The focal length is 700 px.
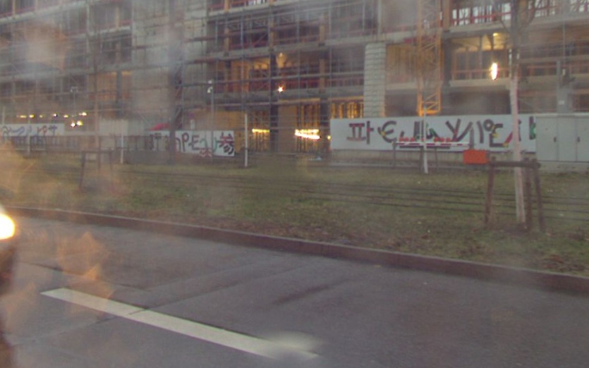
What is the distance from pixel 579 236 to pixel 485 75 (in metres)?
38.6

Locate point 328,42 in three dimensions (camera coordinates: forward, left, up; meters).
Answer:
(55.70, -2.70, 10.96)

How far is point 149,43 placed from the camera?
227ft

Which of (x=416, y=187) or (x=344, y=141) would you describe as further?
(x=344, y=141)

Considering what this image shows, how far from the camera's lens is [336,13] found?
2118 inches

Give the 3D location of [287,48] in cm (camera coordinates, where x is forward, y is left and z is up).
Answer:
(6464, 70, 1228)

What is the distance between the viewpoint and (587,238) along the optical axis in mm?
10395

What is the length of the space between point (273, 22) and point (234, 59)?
207 inches

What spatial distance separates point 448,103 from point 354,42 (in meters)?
9.21

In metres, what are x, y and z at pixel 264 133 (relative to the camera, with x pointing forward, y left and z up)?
(57.87, 2.50, 4.06)

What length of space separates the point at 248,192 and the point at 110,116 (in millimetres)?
55636

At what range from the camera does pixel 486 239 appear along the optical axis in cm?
973

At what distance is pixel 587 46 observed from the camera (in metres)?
51.4

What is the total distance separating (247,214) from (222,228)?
134 inches

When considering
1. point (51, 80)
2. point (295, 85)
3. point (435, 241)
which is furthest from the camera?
point (51, 80)

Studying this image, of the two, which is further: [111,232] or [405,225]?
[405,225]

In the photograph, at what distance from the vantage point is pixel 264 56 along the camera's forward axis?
59.7 meters

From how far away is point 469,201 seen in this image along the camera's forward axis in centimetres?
1732

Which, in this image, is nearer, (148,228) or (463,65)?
(148,228)

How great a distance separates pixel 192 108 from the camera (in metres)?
65.6

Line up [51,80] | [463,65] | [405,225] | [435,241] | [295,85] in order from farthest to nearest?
[51,80]
[295,85]
[463,65]
[405,225]
[435,241]

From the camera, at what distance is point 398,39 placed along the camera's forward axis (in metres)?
51.5

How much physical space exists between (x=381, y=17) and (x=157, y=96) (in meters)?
26.2
